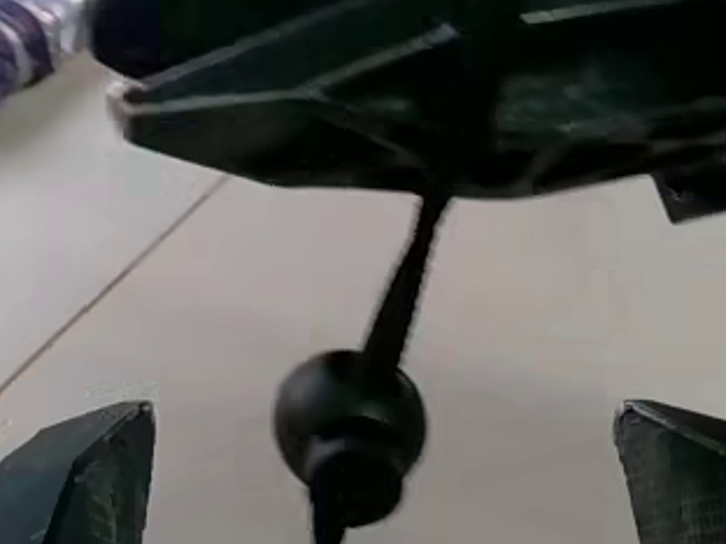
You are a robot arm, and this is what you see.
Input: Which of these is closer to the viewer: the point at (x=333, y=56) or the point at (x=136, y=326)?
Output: the point at (x=333, y=56)
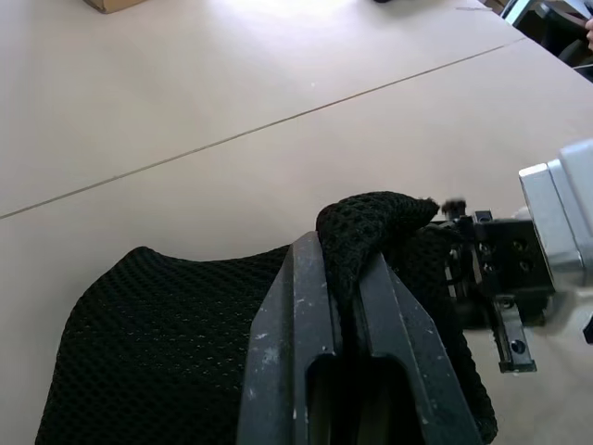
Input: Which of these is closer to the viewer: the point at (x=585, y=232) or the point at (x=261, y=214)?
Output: the point at (x=585, y=232)
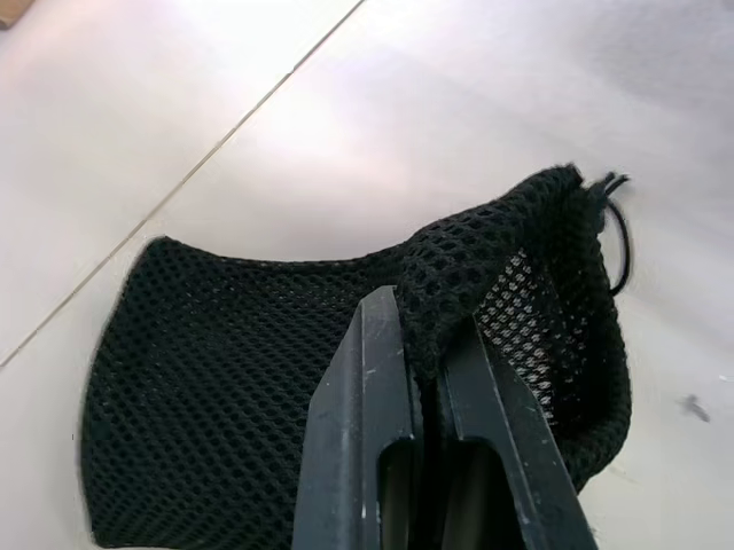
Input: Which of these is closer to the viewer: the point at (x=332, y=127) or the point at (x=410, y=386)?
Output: the point at (x=410, y=386)
